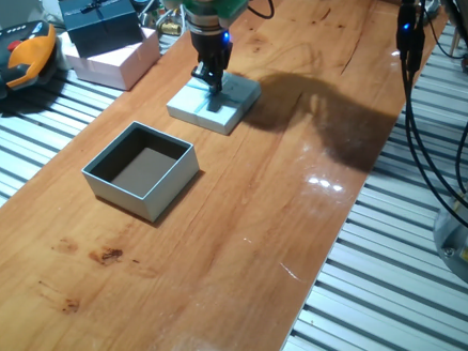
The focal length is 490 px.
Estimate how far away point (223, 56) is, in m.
1.014
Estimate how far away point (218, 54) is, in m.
1.004
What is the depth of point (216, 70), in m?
1.009
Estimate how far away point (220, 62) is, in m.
1.035
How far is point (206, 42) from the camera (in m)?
0.940
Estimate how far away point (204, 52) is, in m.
0.960
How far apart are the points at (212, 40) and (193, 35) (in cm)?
3.9
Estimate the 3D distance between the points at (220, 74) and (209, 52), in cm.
10.4
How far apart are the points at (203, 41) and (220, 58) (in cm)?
8.5
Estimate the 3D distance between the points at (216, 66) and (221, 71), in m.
0.049
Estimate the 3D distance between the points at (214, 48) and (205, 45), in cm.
1.7
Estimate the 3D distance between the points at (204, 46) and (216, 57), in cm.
4.4
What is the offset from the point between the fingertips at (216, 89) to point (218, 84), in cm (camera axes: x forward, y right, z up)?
0.5, 0.4, 1.2
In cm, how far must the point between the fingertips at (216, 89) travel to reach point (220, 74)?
3.8
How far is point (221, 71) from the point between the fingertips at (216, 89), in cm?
4.7
